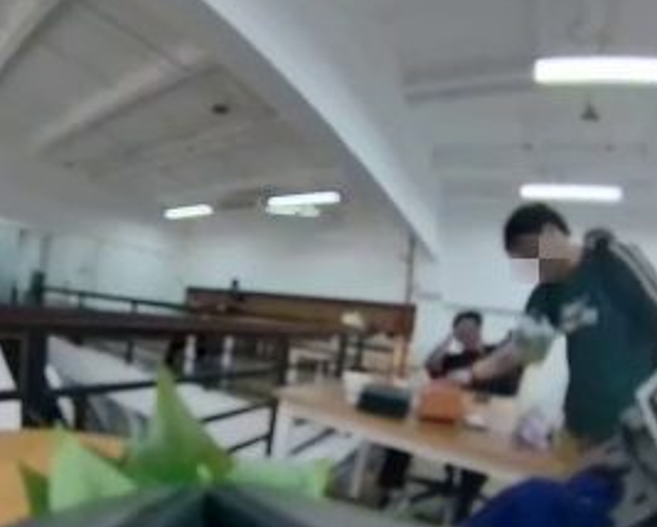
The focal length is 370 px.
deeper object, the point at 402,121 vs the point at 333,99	The point at 402,121
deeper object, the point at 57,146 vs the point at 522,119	The point at 57,146
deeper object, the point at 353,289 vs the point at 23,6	The point at 353,289
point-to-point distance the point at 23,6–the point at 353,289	5.45 m
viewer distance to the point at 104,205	6.07 m
